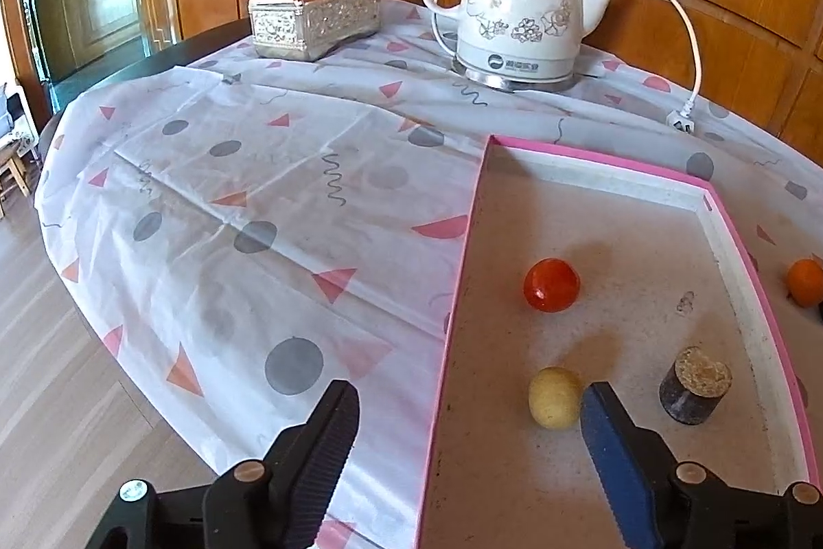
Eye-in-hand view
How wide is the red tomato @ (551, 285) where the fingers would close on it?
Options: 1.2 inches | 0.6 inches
1.2 inches
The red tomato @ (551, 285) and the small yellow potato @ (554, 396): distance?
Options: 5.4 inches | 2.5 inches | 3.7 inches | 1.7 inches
2.5 inches
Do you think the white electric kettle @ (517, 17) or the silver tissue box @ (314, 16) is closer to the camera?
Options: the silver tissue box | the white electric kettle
the white electric kettle
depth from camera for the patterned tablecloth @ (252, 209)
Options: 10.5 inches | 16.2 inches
10.5 inches
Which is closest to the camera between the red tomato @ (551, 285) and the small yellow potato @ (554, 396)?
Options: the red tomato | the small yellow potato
the small yellow potato
